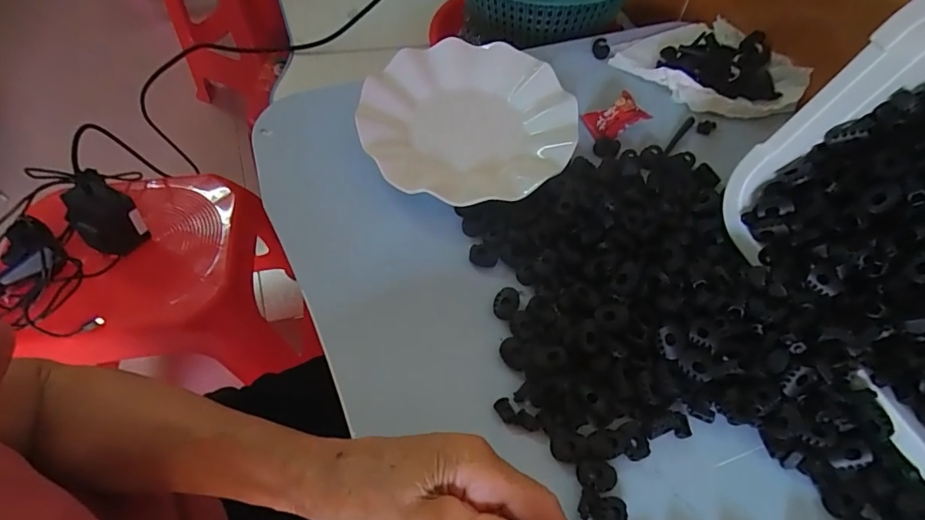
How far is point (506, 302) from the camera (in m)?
0.326
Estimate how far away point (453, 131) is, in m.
0.393
